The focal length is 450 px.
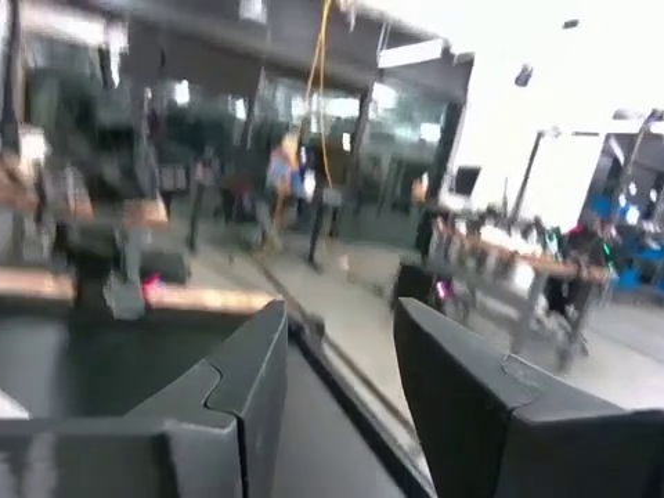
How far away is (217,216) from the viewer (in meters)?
4.436

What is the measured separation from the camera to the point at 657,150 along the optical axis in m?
4.962

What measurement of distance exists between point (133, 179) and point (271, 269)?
3.639 meters

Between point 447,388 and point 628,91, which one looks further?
point 628,91

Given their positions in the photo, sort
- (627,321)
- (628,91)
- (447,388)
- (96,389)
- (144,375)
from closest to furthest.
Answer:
(447,388)
(96,389)
(144,375)
(628,91)
(627,321)

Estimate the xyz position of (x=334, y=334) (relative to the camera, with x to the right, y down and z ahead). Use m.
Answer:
(0.008, 0.560, 2.987)

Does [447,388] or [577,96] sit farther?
[577,96]

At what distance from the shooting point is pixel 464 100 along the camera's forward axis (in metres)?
5.268

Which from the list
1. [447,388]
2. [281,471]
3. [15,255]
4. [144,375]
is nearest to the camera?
[447,388]

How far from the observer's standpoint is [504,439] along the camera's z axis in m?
0.062

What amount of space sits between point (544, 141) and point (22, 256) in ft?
12.809

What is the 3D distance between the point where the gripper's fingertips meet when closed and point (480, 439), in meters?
0.047

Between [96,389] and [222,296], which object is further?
[222,296]

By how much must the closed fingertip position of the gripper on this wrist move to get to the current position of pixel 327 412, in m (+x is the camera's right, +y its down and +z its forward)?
(-0.012, 0.204, 0.501)

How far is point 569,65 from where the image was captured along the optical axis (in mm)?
4050

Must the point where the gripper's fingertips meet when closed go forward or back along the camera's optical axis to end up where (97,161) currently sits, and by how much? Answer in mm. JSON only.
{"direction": "forward", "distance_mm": 403}

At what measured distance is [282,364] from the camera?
91mm

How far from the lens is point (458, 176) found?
4163mm

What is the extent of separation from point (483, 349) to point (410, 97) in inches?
210.58

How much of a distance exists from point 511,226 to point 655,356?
193.2 cm

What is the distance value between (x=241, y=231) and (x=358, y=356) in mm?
2225

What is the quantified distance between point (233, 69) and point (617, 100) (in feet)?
11.498

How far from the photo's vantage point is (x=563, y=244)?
3241 millimetres

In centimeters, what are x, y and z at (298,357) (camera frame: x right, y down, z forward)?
(-5.8, 18.1, 75.3)

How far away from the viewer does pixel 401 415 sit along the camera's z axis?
2.213 m

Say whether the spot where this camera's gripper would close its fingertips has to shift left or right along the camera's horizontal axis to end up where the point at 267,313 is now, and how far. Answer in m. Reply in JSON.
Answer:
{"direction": "left", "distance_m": 0.018}

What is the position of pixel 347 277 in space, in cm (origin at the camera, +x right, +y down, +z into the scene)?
(14.9, 27.9, 449.1)
